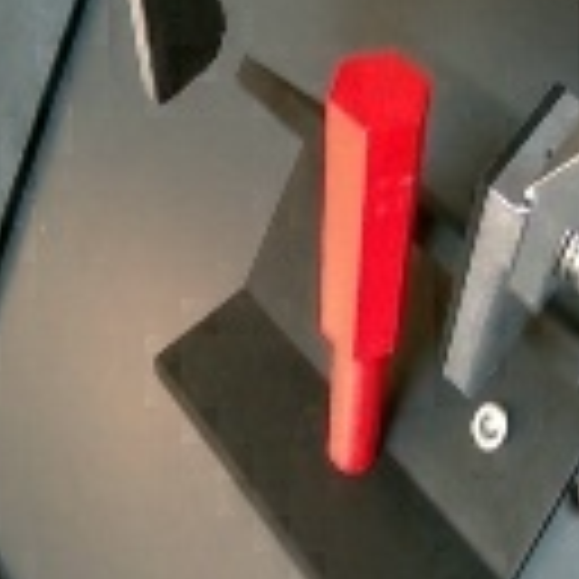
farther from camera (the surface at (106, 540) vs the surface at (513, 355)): the surface at (106, 540)
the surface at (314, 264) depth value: 24.4 cm
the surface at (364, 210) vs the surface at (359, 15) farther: the surface at (359, 15)
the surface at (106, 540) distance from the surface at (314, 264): 14.0 cm
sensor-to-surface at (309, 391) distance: 23.5 cm
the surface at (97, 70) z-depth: 32.9 cm
